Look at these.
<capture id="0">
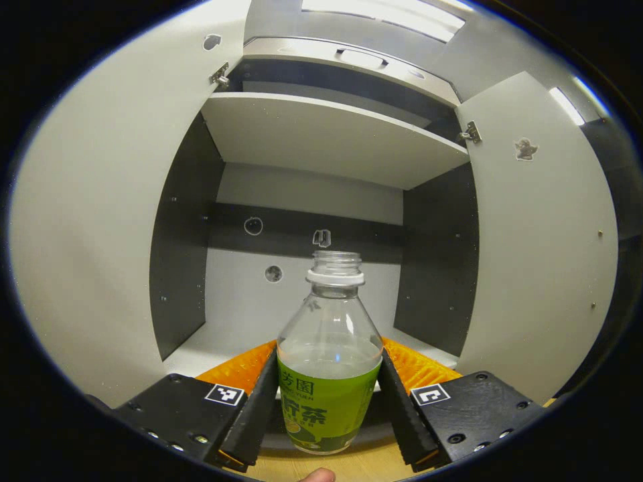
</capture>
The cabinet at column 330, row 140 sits 34.2 cm from the camera.
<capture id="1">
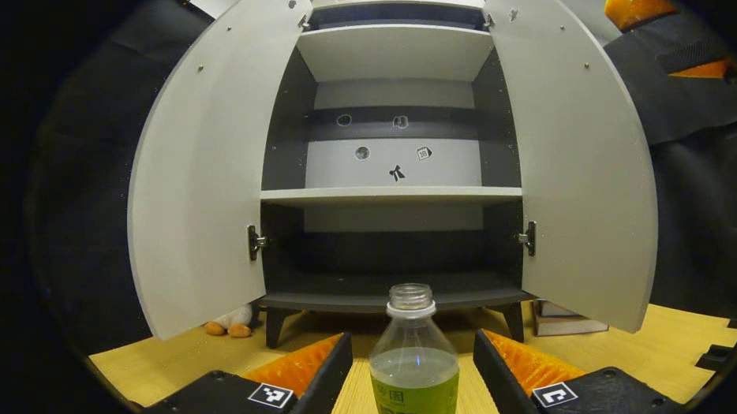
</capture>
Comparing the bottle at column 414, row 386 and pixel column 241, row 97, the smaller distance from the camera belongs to the bottle at column 414, row 386.
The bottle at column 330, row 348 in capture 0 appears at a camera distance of 9.3 cm.
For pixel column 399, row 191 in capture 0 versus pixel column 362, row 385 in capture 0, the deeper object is pixel column 399, row 191 in capture 0.
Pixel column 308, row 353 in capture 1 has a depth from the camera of 11.5 cm.
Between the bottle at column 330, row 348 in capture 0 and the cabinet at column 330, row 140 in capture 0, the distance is 35.8 cm.
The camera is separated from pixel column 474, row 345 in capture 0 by 23.6 cm.
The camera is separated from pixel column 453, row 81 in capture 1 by 64.4 cm.
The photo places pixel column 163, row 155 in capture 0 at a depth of 15.5 cm.
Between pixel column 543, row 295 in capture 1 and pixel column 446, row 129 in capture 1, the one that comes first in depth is pixel column 543, row 295 in capture 1.
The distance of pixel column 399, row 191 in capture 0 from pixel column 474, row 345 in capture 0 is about 45.6 cm.
